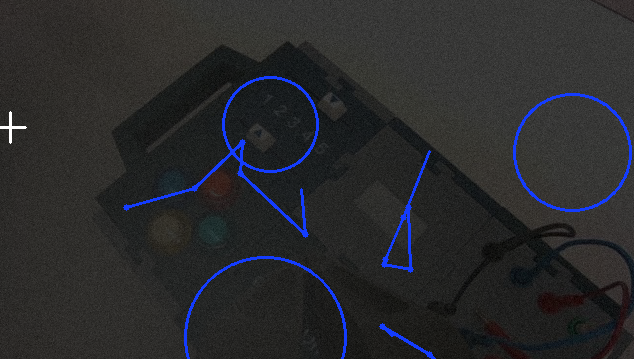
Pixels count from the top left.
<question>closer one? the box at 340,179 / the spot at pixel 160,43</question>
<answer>The nearer one is the box at 340,179.</answer>
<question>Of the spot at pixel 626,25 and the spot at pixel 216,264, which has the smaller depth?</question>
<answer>The spot at pixel 216,264, it seems.</answer>
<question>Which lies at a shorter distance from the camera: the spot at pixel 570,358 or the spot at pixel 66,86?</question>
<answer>The spot at pixel 570,358.</answer>
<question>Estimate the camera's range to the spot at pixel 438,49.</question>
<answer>It's about 0.451 metres away.</answer>
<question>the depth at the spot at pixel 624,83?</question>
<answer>Its depth is about 0.439 metres.</answer>
